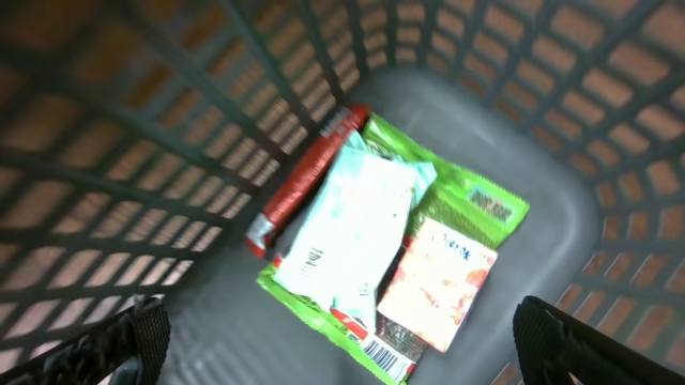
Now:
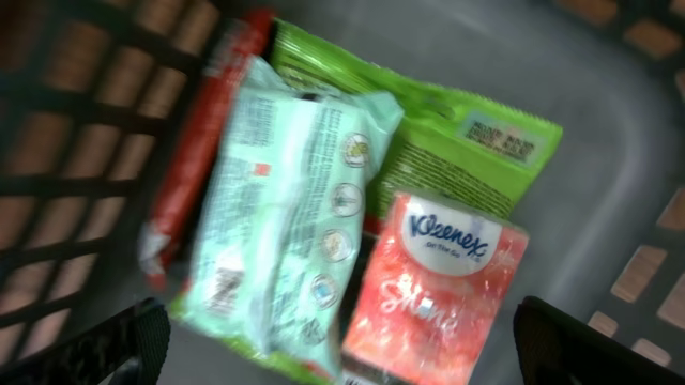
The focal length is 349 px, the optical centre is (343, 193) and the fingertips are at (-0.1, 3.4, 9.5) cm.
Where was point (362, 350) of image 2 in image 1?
[389, 311]
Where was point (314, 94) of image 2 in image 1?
[388, 157]
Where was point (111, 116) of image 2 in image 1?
[266, 144]
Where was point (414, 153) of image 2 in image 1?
[438, 202]
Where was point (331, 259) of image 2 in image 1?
[383, 250]
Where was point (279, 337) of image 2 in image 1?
[340, 294]
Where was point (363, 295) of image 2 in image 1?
[396, 275]
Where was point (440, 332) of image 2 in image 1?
[439, 303]
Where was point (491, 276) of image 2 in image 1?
[473, 273]
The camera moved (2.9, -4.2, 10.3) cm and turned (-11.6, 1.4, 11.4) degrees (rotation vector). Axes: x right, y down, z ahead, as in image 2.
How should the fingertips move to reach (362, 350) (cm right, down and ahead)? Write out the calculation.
Match in image 1: (389, 311)
Lens distortion: small
Without the rotation = (389, 311) rotated by (11.6, -1.4, -11.4) degrees = (393, 227)
Shift in y = 227 - 350 = -123 px
Pixels from centre = 227 - 193 = 34 px
Depth = (focal length × move down - pixels from centre × move ahead) / shift = (349 × (-4.2) - 34 × 10.3) / (-123) = (-1465.8 - 350.2) / (-123) = -1816 / (-123) = 14.8 cm
Right of the camera = (x - centre x) × depth / focal length = (362 - 343) × 14.8 / 349 = 0.8 cm
Down from the camera = (y - centre y) × depth / focal length = (350 - 193) × 14.8 / 349 = 6.7 cm
From the fingertips = (right, down, depth) - fingertips = (0.8, 6.7, 14.8) - (-0.1, 3.4, 9.5) = (0.9, 3.3, 5.3) cm
If I closed now, would that point be between the fingertips? no
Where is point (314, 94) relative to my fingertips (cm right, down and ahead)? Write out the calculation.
Match in image 1: (388, 157)
Lens distortion: small
Without the rotation = (388, 157) rotated by (11.6, -1.4, -11.4) degrees = (366, 76)
Shift in x = 366 - 314 = 52 px
Pixels from centre = 366 - 343 = 23 px
Depth = (focal length × move right - pixels from centre × move ahead) / shift = (349 × 2.9 - 23 × 10.3) / 52 = (1012.1 - 236.9) / 52 = 775.2 / 52 = 14.9 cm
Right of the camera = (x - centre x) × depth / focal length = (314 - 343) × 14.9 / 349 = -1.2 cm
Down from the camera = (y - centre y) × depth / focal length = (94 - 193) × 14.9 / 349 = -4.2 cm
From the fingertips = (right, down, depth) - fingertips = (-1.2, -4.2, 14.9) - (-0.1, 3.4, 9.5) = (-1.1, -7.6, 5.4) cm
If I closed now, would that point be between the fingertips? no
